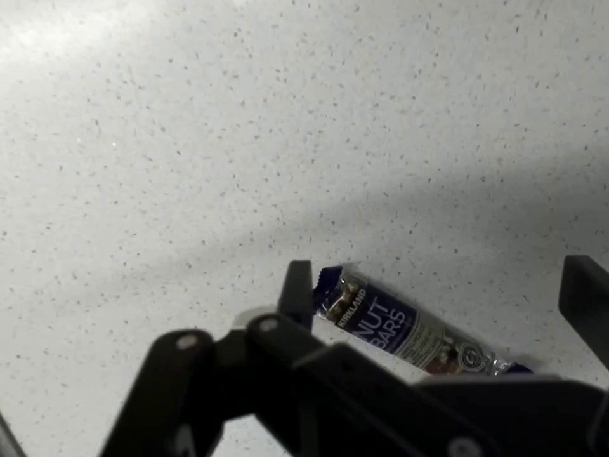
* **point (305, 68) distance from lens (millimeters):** 277
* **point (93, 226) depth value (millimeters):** 324
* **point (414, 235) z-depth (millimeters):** 300
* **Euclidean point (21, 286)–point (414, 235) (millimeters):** 274
